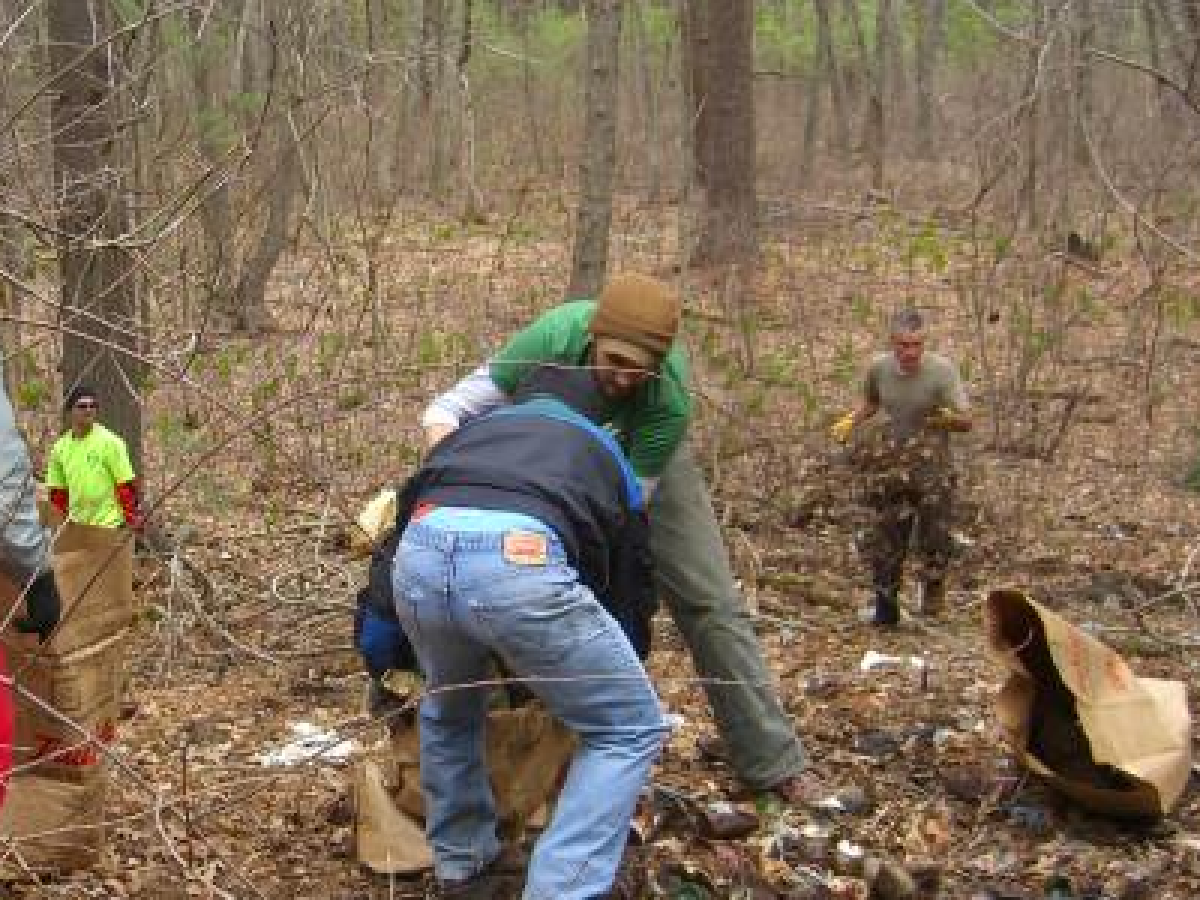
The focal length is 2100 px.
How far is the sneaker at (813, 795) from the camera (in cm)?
530.0
